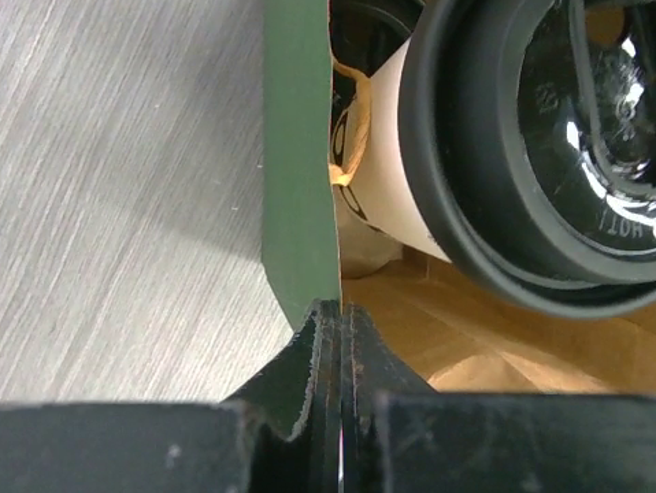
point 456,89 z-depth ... 10.1 cm
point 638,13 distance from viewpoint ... 10.4 cm
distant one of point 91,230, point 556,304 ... point 91,230
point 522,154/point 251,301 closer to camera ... point 522,154
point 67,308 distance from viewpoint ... 37.2 cm
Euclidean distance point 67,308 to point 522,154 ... 35.4 cm
